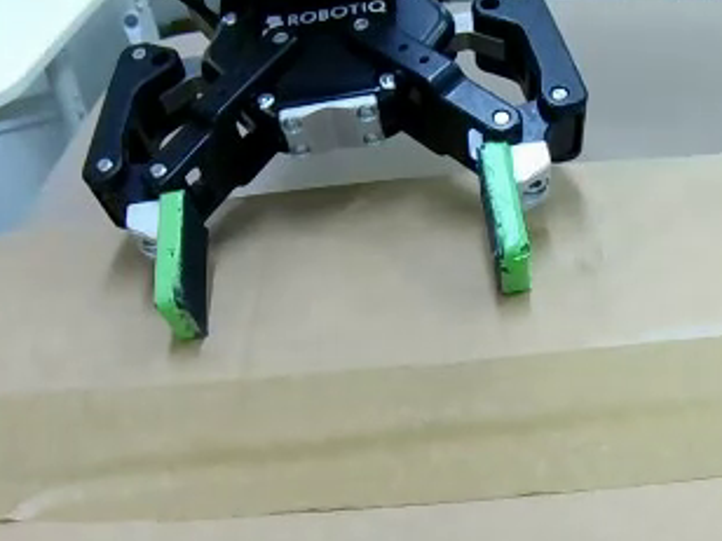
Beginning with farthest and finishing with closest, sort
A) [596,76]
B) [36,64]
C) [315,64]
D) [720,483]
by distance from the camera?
1. [36,64]
2. [596,76]
3. [315,64]
4. [720,483]

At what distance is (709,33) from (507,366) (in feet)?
1.728

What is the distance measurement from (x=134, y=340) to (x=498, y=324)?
0.098 metres

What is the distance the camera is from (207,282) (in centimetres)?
24.1

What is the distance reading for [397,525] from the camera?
0.534 ft

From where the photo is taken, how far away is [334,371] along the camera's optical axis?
0.678 feet

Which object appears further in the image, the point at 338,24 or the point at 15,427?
the point at 338,24

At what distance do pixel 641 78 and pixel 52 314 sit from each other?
45.4 centimetres

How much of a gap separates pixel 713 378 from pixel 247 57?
6.67 inches

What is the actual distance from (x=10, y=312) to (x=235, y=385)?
0.090 metres

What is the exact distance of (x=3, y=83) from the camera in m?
0.776

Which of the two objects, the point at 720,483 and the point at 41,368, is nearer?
the point at 720,483

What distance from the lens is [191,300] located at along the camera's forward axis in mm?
219

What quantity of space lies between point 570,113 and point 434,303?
0.210ft

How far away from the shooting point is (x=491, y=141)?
23.0 centimetres

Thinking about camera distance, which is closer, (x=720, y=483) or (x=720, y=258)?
(x=720, y=483)

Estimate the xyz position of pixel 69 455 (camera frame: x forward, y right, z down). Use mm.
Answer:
(195, -72, 43)

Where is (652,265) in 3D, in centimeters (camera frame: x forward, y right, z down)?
(22.0, 7.8, -0.3)

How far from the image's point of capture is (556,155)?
0.234 metres

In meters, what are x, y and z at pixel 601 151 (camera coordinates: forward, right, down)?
(0.489, 0.141, -0.074)

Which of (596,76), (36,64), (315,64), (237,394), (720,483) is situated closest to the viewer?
(720,483)

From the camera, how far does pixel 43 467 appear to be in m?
0.193

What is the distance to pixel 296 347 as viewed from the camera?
0.708ft
